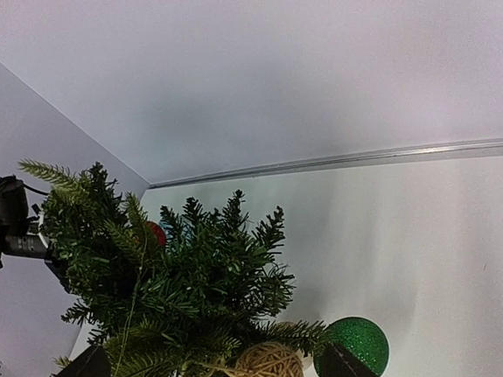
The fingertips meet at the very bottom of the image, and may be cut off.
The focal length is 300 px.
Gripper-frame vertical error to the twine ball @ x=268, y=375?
10.0 cm down.

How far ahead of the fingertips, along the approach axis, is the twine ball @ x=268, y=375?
Approximately 5.6 cm.

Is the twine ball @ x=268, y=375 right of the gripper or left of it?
Right.

